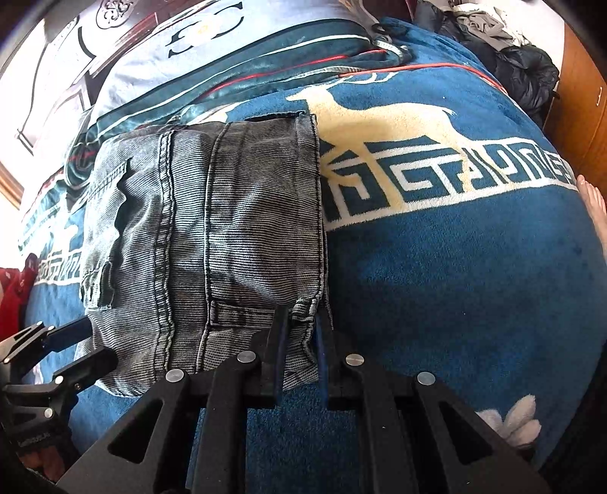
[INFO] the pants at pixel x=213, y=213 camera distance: 11.8 cm
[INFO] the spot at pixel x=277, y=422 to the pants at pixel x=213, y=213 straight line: 11.9 cm
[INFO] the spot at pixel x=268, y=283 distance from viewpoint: 11.6 cm
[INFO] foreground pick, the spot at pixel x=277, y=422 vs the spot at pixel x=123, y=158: the spot at pixel x=277, y=422
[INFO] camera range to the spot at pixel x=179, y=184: 12.2 cm
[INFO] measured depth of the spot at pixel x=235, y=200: 11.9 cm
